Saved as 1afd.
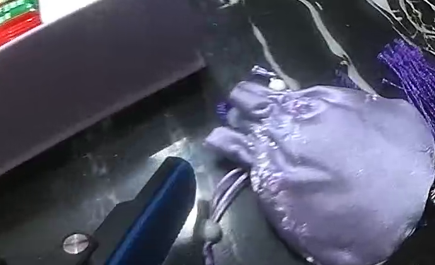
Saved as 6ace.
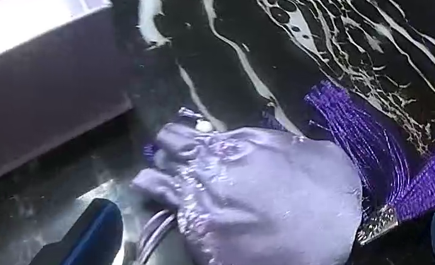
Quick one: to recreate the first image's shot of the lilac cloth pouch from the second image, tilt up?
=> No.
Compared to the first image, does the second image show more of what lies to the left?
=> No.
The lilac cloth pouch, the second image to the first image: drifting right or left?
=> Right.
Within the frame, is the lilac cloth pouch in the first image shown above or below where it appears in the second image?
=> Above.
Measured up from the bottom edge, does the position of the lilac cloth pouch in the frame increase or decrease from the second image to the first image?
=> Increase.
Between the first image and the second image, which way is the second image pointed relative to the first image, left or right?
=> Right.
